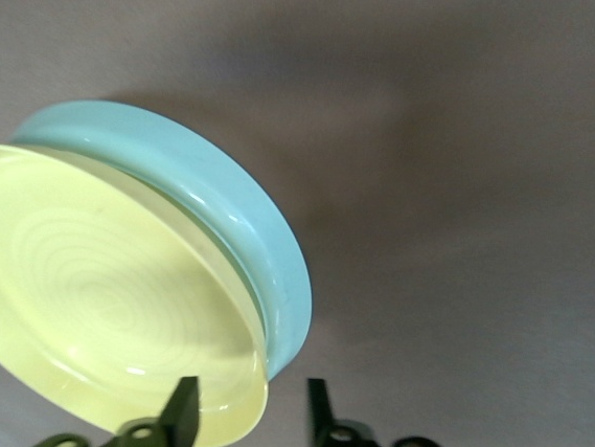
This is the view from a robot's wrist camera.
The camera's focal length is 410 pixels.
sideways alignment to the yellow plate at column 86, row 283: Left 8 cm.
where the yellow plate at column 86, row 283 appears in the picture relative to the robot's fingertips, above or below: Above.
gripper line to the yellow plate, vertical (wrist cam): Up 4 cm.
